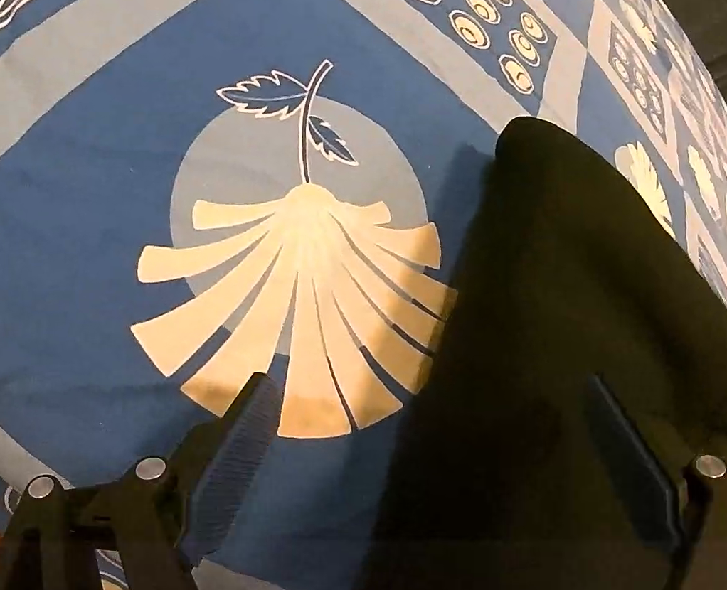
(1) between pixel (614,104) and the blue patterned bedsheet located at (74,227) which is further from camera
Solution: pixel (614,104)
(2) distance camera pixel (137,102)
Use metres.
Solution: about 0.127 metres
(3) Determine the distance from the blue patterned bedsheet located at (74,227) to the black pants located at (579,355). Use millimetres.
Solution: about 175 millimetres
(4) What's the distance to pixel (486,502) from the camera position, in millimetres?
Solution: about 128 millimetres
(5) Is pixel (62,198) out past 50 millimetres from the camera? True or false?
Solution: true
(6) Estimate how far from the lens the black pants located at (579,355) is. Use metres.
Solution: about 0.146 metres
